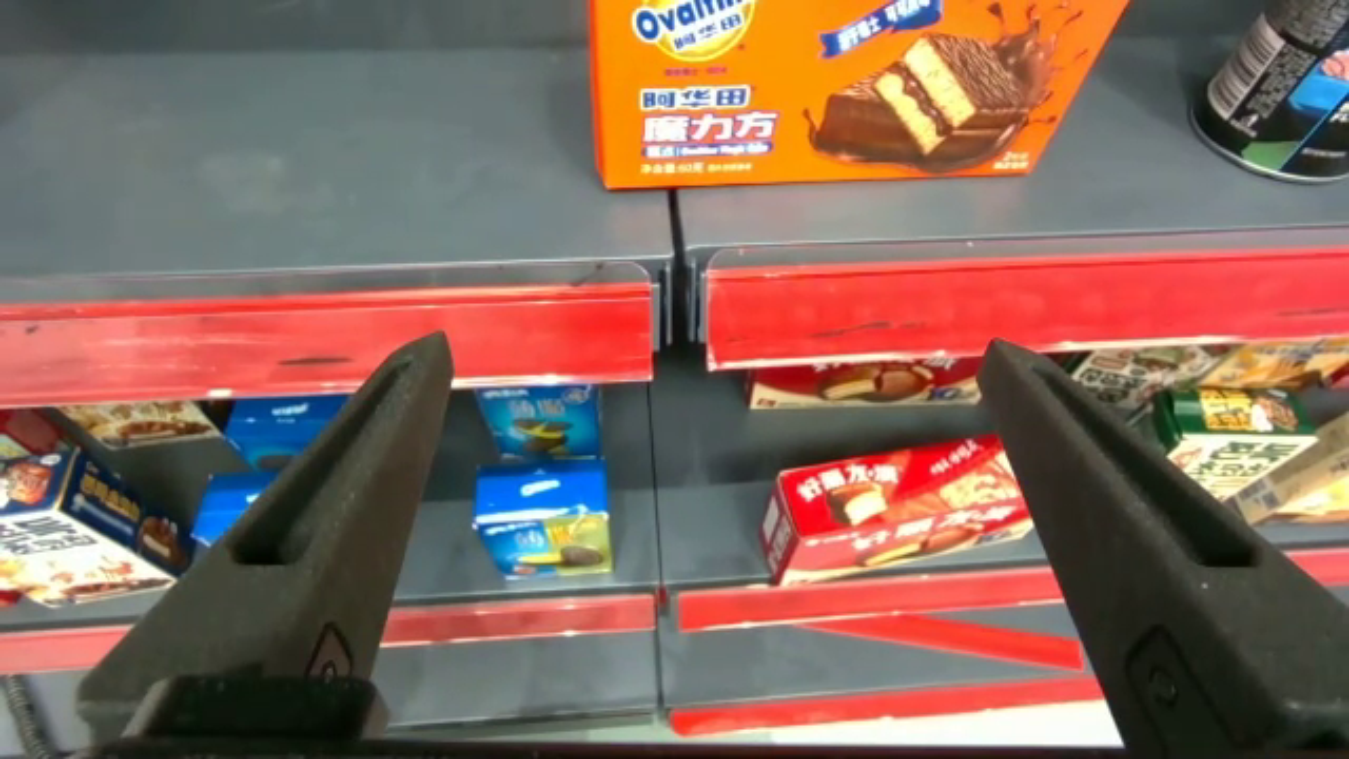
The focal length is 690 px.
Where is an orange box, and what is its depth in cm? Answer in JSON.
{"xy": [761, 91], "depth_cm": 24.9}
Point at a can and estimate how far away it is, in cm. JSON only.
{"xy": [1272, 108], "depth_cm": 26.8}
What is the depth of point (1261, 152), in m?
0.279
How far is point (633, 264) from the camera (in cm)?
27.7
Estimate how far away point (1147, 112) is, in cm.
30.7
